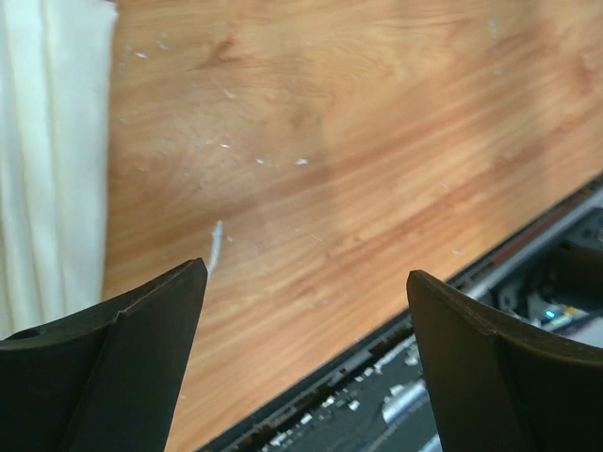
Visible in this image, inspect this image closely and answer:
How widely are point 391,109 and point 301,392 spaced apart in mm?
204

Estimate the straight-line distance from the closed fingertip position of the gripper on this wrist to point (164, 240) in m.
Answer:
0.081

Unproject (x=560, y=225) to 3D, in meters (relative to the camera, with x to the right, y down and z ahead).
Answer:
(0.267, -0.004, 0.384)

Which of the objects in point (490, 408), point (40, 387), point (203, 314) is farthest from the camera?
point (203, 314)

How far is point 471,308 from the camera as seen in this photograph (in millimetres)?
100

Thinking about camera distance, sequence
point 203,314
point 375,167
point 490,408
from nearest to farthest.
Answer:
point 490,408, point 203,314, point 375,167

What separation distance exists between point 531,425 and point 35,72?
186 mm

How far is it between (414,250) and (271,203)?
0.410 ft

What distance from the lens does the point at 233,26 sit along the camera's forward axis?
0.181m

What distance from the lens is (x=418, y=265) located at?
0.932 ft

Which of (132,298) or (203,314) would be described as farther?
(203,314)

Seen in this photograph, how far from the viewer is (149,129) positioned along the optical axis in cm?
17.2

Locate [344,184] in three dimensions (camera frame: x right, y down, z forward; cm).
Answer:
(2.4, -2.9, 23.4)

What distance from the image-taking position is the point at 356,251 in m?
0.250

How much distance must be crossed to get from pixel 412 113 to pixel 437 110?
26 millimetres

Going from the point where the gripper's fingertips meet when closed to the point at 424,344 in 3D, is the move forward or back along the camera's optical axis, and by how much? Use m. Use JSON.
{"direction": "back", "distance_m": 0.023}

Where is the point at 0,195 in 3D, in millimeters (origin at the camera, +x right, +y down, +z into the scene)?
(-113, -12, 134)

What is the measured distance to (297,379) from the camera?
24.6 cm

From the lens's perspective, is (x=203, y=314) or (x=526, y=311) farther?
(x=526, y=311)

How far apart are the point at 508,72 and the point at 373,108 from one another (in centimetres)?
14.4

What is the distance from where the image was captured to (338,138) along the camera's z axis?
0.739ft

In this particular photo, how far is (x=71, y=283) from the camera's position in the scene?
0.518ft

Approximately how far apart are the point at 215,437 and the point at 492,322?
0.664ft

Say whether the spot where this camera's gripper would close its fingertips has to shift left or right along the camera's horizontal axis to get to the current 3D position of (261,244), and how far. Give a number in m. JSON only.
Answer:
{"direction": "left", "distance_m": 0.026}

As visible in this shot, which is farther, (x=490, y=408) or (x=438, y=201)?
(x=438, y=201)

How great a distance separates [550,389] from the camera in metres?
0.061

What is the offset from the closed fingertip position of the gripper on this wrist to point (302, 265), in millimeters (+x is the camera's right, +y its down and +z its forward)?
(-2, 4, 81)
